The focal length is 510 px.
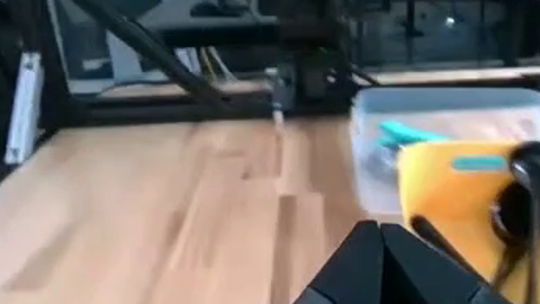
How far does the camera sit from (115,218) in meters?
0.52

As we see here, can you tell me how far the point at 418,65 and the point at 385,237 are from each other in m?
3.70

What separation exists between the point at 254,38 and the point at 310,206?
65.3 cm

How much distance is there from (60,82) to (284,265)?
0.47 meters

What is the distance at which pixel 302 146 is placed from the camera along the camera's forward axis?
0.63 metres

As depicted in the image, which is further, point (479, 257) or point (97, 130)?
point (97, 130)

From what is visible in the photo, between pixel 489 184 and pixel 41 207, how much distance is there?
1.436 ft

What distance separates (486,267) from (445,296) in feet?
1.14

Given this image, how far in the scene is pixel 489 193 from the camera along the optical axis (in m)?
0.41

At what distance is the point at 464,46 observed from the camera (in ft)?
11.63

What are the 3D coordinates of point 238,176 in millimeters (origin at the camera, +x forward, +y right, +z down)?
(575, -32, 27)

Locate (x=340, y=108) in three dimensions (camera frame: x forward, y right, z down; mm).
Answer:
(716, 102, -61)

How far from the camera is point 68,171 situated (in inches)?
24.45

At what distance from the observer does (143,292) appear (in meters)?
0.41

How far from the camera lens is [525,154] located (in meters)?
0.39

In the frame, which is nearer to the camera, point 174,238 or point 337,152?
point 174,238

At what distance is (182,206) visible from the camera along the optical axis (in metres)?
0.53

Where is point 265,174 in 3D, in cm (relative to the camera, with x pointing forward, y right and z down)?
(57.3, -0.3, 2.5)

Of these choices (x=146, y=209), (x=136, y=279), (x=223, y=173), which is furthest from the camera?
(x=223, y=173)

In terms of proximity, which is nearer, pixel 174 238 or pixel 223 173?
pixel 174 238

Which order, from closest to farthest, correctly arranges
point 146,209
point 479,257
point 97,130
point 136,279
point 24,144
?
point 479,257
point 136,279
point 146,209
point 24,144
point 97,130

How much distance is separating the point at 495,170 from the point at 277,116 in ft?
1.15

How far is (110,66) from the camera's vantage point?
206.2cm
